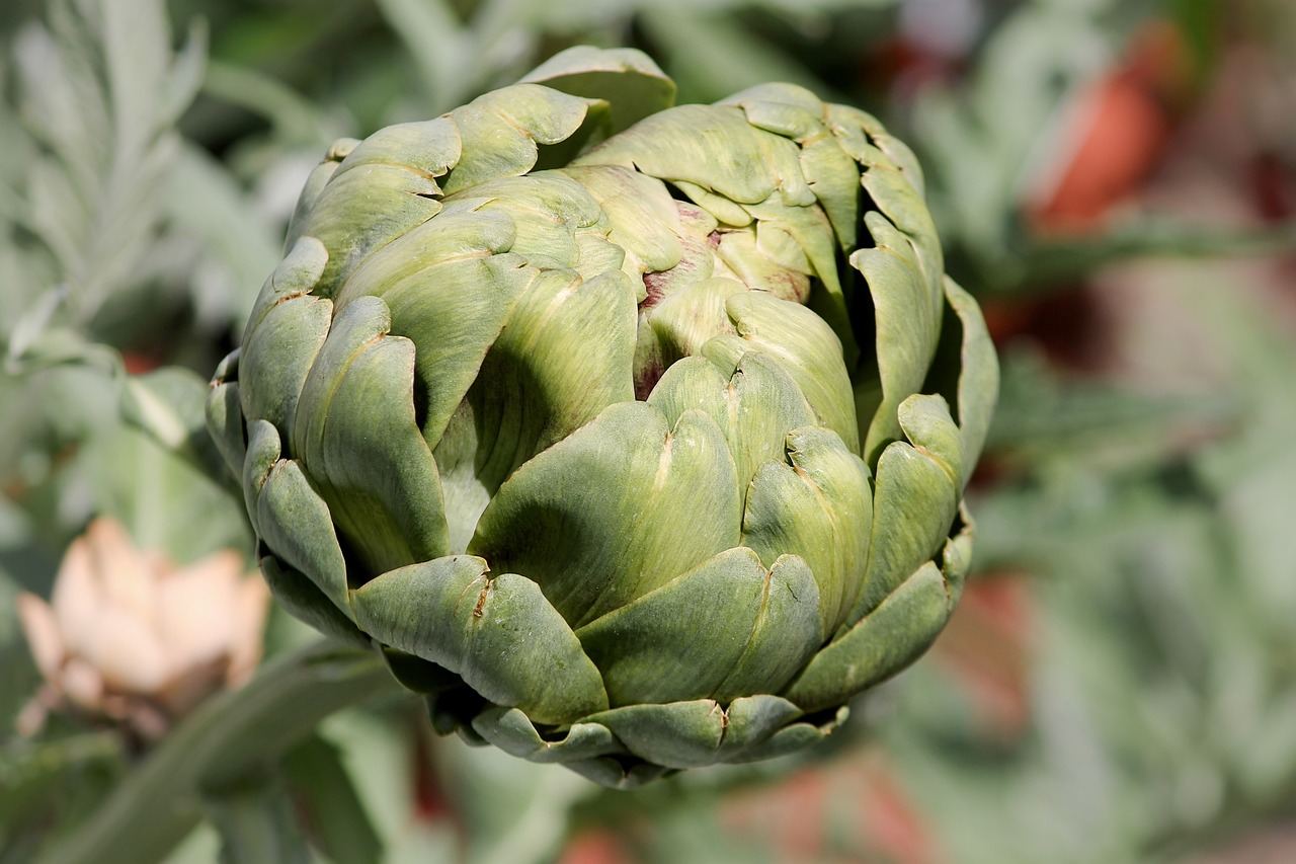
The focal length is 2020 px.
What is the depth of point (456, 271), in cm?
27.4
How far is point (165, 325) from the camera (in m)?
0.46
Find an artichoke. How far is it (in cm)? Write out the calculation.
Position in the image: (616, 418)
Edge pixels: (221, 366), (972, 463)
Size in the image = sqrt((972 - 221)^2 + (463 - 366)^2) = 757 px
Actual size ≈ 10.4 cm
Distance = focal length * actual size / size in the image = 2020 * 10.4 / 757 = 27.8 cm
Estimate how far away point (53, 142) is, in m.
0.36
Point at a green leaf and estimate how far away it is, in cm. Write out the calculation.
Position in the image: (615, 508)
Edge pixels: (487, 560), (731, 462)
Size in the image = sqrt((731 - 487)^2 + (560 - 462)^2) = 263 px
Actual size ≈ 3.5 cm
Distance = focal length * actual size / size in the image = 2020 * 3.5 / 263 = 26.9 cm
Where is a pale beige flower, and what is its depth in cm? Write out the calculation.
Position in the image: (140, 632)
Edge pixels: (31, 647), (264, 611)
Size in the image = sqrt((264 - 31)^2 + (647 - 611)^2) = 236 px
Actual size ≈ 4.1 cm
Distance = focal length * actual size / size in the image = 2020 * 4.1 / 236 = 35.1 cm
